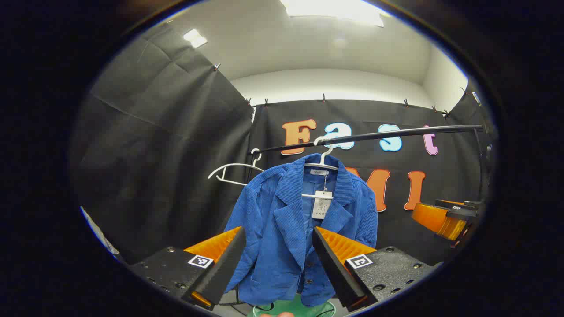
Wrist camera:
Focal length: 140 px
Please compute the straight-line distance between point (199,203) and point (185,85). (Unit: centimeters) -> about 79.2 cm
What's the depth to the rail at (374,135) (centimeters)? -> about 28.4 cm
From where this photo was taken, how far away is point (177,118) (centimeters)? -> about 55.7 cm
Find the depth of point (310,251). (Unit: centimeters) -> about 29.6 cm
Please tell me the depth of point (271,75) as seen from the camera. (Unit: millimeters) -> about 2100 mm
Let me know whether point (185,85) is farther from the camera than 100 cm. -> no
